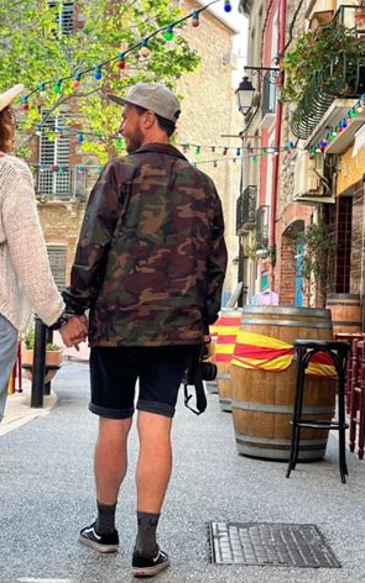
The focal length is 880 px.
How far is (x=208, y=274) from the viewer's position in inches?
132

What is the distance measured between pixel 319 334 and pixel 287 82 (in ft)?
20.9

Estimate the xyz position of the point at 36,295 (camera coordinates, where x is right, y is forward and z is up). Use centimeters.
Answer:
(-51, 311, -2)

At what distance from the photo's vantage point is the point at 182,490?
182 inches

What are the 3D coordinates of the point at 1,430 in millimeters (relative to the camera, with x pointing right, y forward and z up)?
(-1378, 6740, -1062)

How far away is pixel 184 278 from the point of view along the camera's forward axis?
3.20 meters

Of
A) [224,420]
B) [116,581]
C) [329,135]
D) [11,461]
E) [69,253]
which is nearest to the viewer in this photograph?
[116,581]

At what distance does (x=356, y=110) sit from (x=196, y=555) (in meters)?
6.46

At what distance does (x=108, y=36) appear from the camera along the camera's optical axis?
1850cm

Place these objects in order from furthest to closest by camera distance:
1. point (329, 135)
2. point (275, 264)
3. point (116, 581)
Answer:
point (275, 264) → point (329, 135) → point (116, 581)

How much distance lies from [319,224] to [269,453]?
7481 mm

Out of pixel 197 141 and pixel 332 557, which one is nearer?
pixel 332 557

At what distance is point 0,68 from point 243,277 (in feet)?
39.6

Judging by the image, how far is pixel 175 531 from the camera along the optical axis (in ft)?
12.3

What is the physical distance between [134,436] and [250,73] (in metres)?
20.9

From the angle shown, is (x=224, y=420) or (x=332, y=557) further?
(x=224, y=420)

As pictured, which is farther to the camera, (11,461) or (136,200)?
(11,461)

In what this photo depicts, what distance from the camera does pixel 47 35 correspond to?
18950 millimetres

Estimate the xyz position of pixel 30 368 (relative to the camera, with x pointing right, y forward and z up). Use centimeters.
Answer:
(-161, 933, -82)

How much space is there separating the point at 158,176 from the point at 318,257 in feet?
30.2

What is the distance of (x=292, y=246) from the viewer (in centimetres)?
1735

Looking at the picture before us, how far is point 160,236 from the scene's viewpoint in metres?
3.20

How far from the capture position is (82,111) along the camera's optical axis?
788 inches
